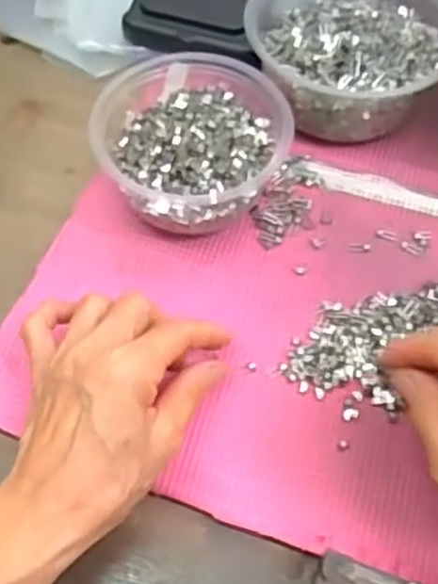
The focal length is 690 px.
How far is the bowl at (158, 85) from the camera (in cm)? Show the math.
Opposite edges: (88, 138), (293, 138)
Real span ≈ 12.9 cm
Apparent span = 293 − 88 = 205 px
Depth = focal length × real span / apparent span = 690 × 12.9 / 205 = 43.4 cm
